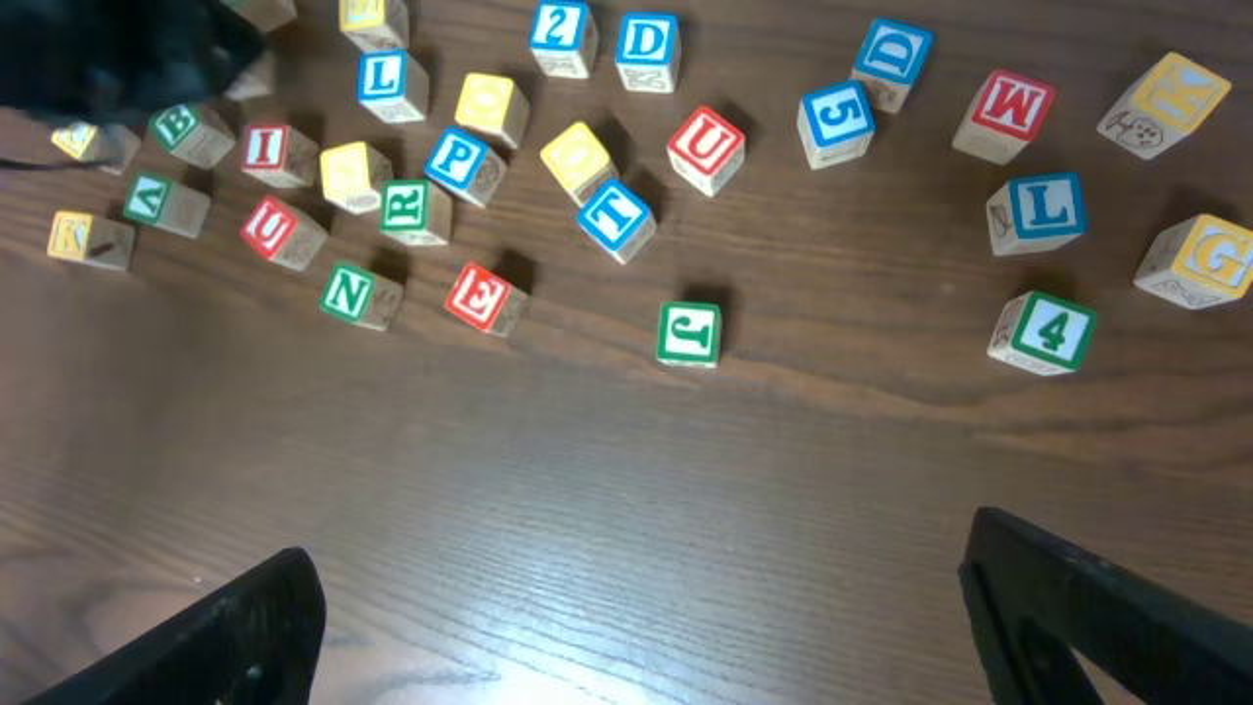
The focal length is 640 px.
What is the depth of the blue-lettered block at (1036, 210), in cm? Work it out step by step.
Physical span ≈ 3.5 cm
Endpoints: (1032, 176), (1041, 250)
Span in pixels = √((1041 - 1032)² + (250 - 176)²) = 75 px
Depth = focal length · physical span / span in pixels = 640 · 3.5 / 75 = 29.9 cm
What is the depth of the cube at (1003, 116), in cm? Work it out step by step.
Physical span ≈ 3.3 cm
Endpoints: (974, 102), (1037, 134)
Span in pixels = √((1037 - 974)² + (134 - 102)²) = 71 px
Depth = focal length · physical span / span in pixels = 640 · 3.3 / 71 = 29.7 cm
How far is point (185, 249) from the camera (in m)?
0.424
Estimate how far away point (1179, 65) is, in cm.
29.1
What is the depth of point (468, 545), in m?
0.363
